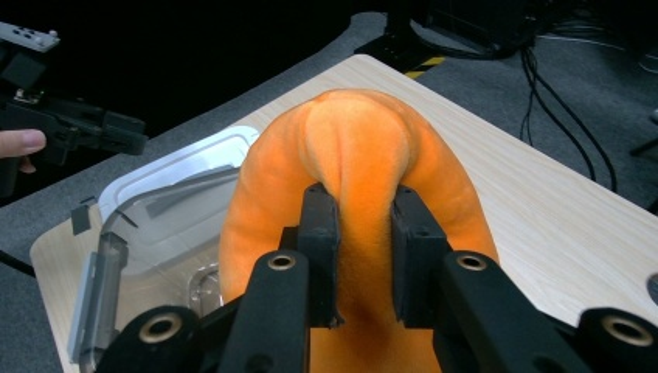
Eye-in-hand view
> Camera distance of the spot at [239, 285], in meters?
0.129 m.
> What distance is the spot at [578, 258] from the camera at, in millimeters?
369 mm.
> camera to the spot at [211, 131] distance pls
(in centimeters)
129.2 cm.
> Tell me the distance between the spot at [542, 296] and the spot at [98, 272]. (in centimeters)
41.7 cm.
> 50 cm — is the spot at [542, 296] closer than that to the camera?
Yes.
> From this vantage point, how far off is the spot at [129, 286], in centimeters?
29.8 cm.
